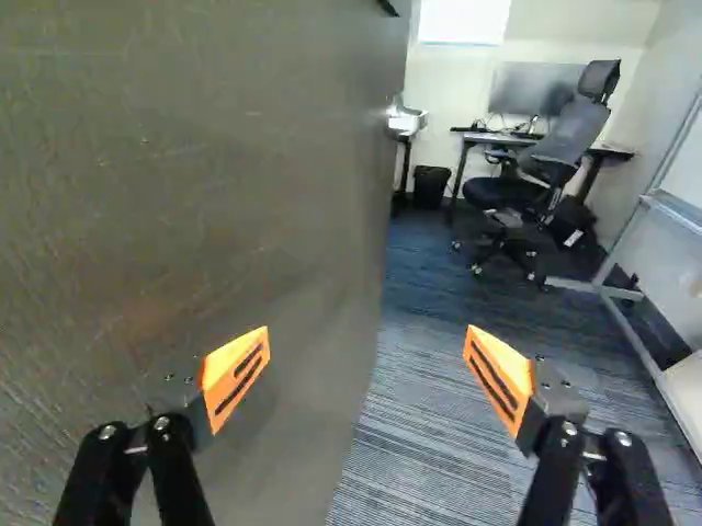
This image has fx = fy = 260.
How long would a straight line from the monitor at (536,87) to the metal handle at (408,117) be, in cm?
246
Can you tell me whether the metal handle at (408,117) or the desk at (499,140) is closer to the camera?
metal handle
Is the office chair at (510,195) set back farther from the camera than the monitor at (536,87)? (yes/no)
no
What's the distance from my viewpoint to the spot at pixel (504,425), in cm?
100
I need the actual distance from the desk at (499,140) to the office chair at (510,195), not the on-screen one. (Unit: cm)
79
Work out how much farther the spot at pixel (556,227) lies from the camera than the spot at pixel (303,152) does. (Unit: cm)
214
